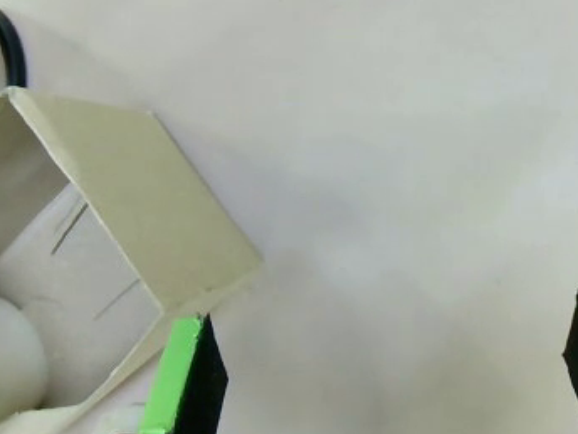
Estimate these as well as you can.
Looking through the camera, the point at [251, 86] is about 24.7 cm away.
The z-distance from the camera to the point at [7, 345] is 25.7 cm.
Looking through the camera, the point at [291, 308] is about 24.6 cm away.
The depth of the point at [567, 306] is 21.9 cm.
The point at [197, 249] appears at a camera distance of 20.1 cm.
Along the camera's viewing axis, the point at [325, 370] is 24.3 cm out.
